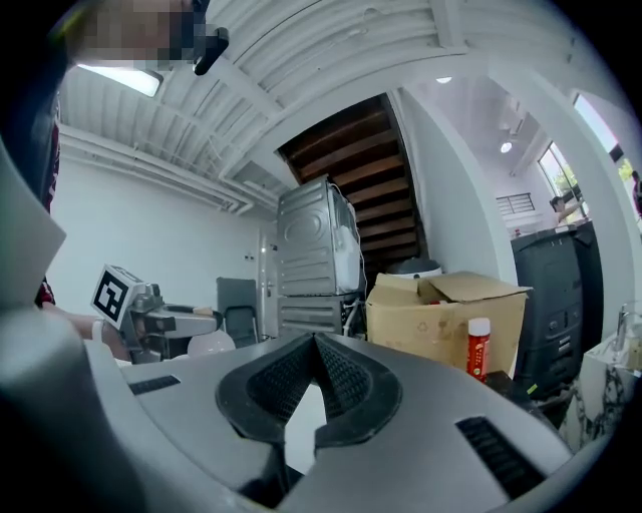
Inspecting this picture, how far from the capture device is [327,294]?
2.922 ft

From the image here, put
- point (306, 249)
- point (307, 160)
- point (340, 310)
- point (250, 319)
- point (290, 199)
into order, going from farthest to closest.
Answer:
point (250, 319), point (307, 160), point (290, 199), point (306, 249), point (340, 310)

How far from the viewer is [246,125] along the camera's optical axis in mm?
1223

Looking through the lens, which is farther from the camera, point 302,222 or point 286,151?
point 286,151

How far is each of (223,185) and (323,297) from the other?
199.6cm

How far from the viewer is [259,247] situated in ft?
8.552

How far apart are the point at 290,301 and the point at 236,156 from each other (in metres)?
1.572

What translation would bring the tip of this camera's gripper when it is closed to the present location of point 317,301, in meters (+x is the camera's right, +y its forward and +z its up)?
(-0.013, 0.806, -0.223)

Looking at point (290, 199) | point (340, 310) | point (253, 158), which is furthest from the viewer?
point (253, 158)

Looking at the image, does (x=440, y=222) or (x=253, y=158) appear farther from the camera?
(x=253, y=158)

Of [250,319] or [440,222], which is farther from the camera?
[250,319]

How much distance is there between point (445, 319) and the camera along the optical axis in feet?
1.145

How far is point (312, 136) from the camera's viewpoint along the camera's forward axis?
4.652 ft

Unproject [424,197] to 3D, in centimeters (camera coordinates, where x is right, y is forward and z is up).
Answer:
(129.0, 159.6, 72.8)

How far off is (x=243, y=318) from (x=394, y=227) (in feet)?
8.189

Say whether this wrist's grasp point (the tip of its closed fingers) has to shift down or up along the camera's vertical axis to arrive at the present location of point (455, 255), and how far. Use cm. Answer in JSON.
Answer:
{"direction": "up", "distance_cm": 5.7}

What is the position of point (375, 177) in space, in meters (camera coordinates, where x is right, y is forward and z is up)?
(0.631, 1.572, 0.906)

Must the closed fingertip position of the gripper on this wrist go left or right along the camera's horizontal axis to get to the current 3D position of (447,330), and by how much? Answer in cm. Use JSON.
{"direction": "right", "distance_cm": 38.0}

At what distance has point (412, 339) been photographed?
401 mm

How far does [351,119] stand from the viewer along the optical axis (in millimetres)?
1199

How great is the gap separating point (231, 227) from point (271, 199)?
80.1cm

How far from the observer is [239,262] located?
2.245m

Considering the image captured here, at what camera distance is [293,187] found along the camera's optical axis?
6.586 ft

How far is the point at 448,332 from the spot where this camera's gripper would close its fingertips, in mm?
479

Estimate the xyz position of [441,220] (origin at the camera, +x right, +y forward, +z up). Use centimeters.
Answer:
(112.0, 116.5, 32.9)

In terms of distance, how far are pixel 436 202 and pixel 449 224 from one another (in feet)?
1.104

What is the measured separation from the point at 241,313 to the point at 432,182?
2775 mm
